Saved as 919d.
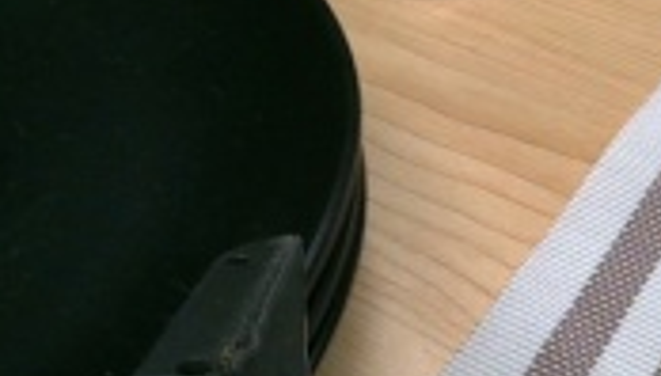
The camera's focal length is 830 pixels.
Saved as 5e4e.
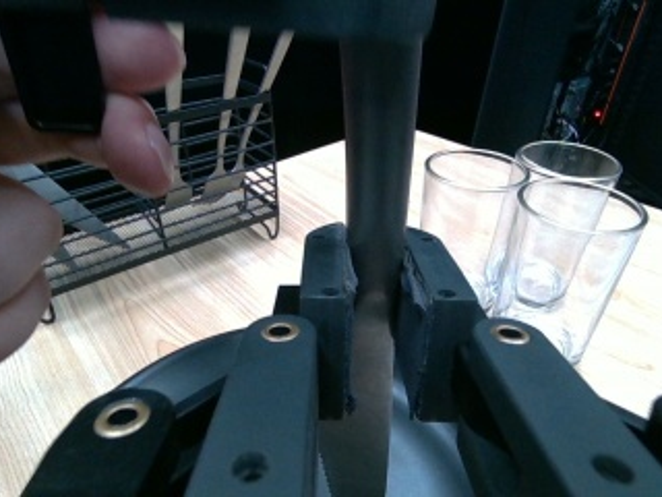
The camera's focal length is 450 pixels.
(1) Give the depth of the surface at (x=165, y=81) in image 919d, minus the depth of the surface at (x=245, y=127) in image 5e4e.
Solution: -14.3 cm.
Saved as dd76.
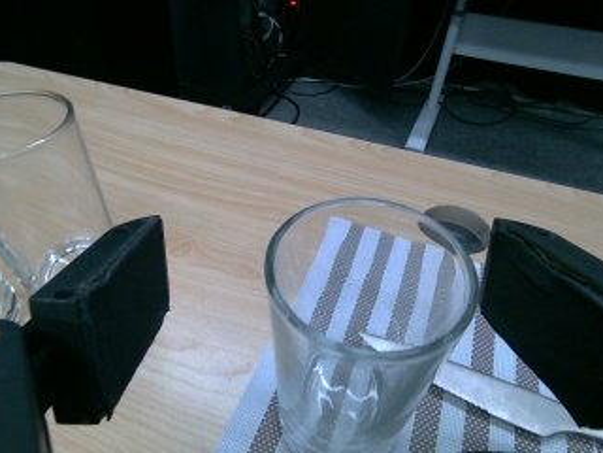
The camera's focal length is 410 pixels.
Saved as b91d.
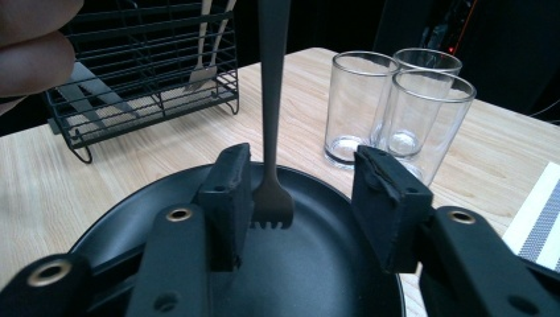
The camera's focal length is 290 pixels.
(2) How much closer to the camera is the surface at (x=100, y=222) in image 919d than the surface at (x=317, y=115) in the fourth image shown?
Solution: 23.3 cm.
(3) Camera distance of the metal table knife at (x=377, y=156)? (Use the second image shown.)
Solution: 8.0 cm.
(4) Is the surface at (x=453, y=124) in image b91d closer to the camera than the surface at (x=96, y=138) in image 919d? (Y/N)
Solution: N.
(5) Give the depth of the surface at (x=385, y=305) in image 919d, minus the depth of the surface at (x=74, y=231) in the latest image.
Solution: -6.3 cm.
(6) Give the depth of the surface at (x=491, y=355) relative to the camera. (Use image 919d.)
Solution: 17.0 cm.
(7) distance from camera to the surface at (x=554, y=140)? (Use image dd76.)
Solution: 158.1 cm.
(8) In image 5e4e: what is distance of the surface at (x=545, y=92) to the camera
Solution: 137.5 cm.
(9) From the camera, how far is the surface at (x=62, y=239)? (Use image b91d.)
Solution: 23.8 cm.
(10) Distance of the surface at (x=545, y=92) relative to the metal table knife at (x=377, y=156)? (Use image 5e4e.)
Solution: 152.2 cm.
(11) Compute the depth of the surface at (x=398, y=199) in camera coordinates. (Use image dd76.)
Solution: 31.9 cm.
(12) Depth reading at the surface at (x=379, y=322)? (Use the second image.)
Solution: 9.8 cm.
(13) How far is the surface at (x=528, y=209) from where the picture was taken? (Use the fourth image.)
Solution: 27.1 cm.
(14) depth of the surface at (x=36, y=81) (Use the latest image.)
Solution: 9.9 cm.
